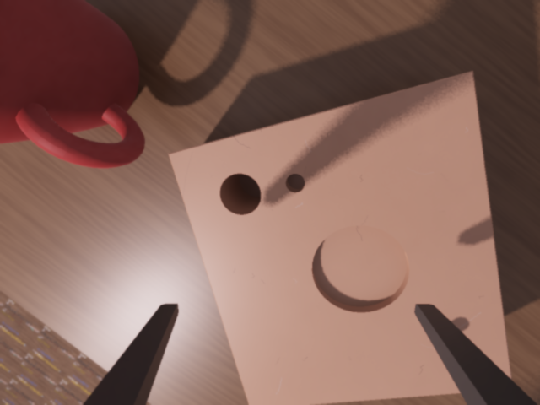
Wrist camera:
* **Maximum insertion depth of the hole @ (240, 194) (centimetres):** 3.4 centimeters
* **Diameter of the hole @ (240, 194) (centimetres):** 1.8 centimeters
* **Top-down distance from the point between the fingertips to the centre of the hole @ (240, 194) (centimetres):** 4.3 centimeters
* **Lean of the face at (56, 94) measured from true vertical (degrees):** 2°
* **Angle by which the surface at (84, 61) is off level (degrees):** 87°
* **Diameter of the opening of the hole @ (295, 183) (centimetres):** 0.8 centimeters
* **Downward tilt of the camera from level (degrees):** 73°
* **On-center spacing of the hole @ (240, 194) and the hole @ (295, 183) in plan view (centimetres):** 2.4 centimeters
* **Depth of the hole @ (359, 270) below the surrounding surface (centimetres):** 0.5 centimeters
